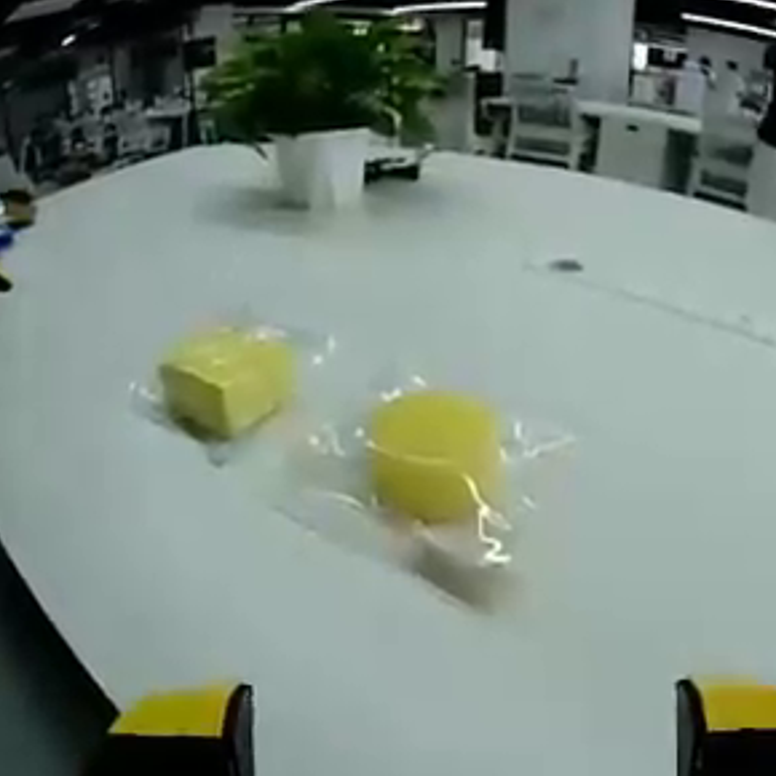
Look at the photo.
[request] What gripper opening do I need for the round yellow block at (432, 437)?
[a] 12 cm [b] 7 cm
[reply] b
